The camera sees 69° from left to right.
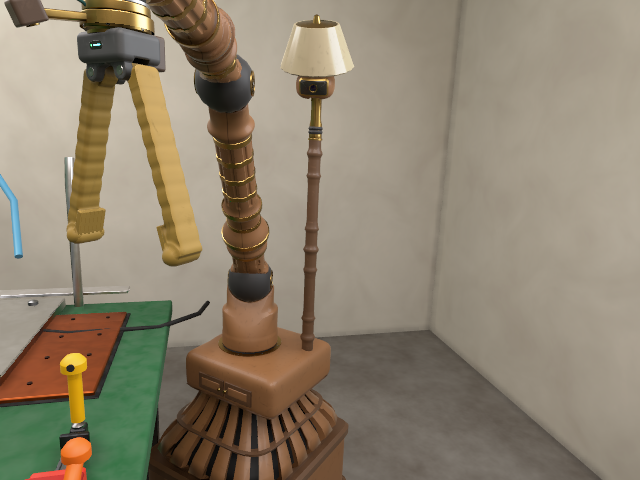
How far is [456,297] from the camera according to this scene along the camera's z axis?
314.8 cm

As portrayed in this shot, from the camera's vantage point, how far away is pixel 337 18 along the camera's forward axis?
2.862m

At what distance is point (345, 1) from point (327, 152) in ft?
3.012

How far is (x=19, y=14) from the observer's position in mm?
394

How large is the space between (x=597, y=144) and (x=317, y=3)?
1.780 m

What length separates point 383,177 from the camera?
3.166m

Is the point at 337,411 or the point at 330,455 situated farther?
the point at 337,411

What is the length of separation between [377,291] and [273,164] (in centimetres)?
117.6

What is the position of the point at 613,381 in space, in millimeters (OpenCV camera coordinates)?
(1233, 595, 1950)

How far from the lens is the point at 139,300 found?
295.0 cm

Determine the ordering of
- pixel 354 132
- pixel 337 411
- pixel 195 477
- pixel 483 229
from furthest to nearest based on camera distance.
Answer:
pixel 354 132 → pixel 483 229 → pixel 337 411 → pixel 195 477

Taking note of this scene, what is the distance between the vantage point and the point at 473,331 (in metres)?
2.956

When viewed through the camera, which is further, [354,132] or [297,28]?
[354,132]

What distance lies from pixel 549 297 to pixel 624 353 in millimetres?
456

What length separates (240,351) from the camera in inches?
58.32

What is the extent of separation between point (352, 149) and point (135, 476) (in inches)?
99.40

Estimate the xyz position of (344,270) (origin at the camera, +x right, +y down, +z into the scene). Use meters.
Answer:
(0.172, 0.214, 3.249)

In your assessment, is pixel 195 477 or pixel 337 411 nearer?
pixel 195 477

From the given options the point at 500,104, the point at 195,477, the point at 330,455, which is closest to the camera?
the point at 195,477

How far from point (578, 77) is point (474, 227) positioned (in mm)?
1071

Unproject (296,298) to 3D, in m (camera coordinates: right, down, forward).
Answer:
(-0.162, 0.404, 3.208)

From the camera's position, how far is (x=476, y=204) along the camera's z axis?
9.526ft

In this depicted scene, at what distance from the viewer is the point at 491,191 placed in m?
2.751
